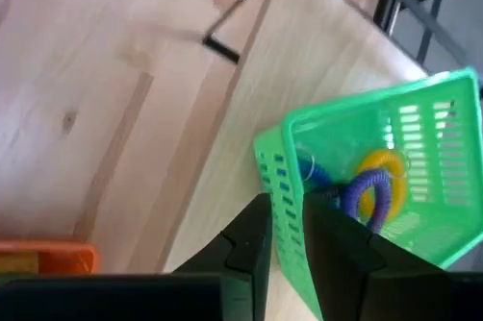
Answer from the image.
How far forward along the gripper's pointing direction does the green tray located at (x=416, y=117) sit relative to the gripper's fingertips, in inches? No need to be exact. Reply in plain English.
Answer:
The approach depth from the fingertips to the green tray located at (x=416, y=117) is about 5 inches.
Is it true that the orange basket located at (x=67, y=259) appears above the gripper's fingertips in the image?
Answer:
No.
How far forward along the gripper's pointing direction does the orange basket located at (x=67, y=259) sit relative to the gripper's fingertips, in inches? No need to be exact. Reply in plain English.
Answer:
The approach depth from the fingertips to the orange basket located at (x=67, y=259) is about 4 inches.
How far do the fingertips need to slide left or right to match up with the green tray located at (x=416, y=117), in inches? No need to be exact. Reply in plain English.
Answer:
I need to move sideways to line up with the green tray located at (x=416, y=117), and the move is 4 inches to the right.
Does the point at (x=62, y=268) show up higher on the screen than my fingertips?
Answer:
No.
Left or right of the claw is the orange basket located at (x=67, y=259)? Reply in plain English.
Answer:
Relative to the end effector, the orange basket located at (x=67, y=259) falls on the left.
